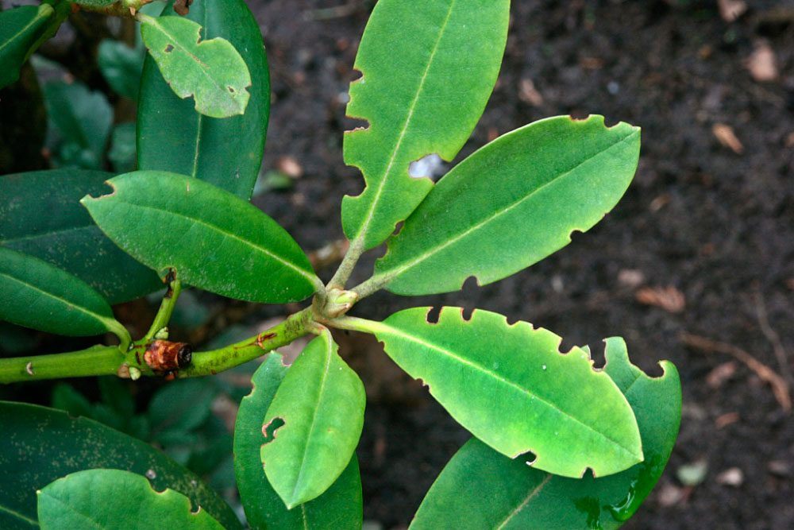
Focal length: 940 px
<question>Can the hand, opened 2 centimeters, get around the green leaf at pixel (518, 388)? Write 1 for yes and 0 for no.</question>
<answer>0</answer>
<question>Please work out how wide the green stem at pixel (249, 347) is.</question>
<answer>The green stem at pixel (249, 347): about 0.7 centimeters.</answer>
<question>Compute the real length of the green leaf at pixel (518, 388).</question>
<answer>Probably 9.9 centimeters.</answer>
